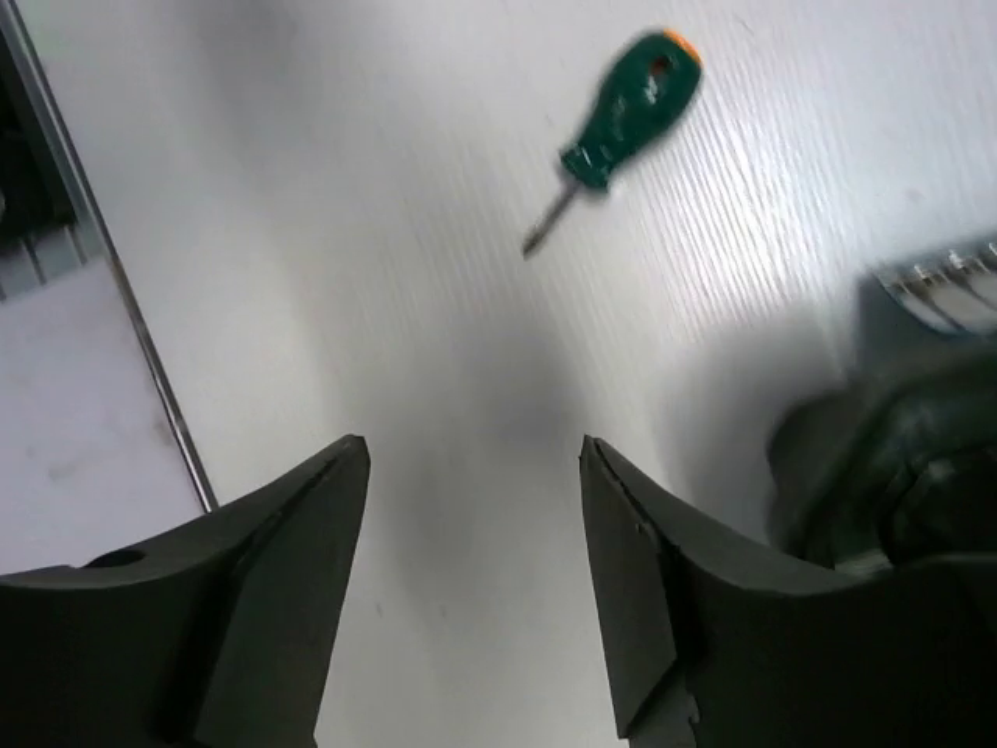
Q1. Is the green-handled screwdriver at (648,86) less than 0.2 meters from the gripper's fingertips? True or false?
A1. true

